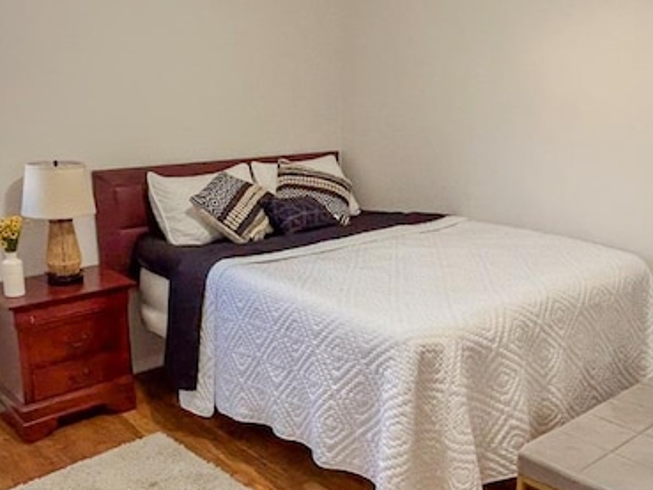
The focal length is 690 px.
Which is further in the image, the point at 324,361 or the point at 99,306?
the point at 99,306

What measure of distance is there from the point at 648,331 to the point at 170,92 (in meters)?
2.44

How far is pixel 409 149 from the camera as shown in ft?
12.6

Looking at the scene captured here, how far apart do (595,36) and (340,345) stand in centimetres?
182

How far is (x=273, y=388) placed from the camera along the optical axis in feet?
8.15

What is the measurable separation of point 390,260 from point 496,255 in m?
0.43

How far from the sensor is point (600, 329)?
249 centimetres

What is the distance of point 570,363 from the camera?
2367mm

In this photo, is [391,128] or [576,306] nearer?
[576,306]

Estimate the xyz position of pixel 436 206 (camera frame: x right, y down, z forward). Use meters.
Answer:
(0.60, -0.21, 3.77)

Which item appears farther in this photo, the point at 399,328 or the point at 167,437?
the point at 167,437

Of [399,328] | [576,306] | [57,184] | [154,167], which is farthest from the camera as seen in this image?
[154,167]

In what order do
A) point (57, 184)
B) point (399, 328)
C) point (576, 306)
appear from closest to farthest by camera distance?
1. point (399, 328)
2. point (576, 306)
3. point (57, 184)

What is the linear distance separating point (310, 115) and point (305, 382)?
7.04ft

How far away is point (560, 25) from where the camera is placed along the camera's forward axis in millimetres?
3064

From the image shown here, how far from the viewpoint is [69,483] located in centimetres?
252

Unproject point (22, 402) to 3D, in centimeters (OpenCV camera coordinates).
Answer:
(-124, 64, 284)

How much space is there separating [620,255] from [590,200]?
406 mm

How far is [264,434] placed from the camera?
2.89 meters

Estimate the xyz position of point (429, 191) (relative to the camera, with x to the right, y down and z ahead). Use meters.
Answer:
(0.57, -0.29, 3.79)

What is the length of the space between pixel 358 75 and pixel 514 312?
231cm

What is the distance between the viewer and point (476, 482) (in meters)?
1.96

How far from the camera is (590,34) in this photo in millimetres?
2965
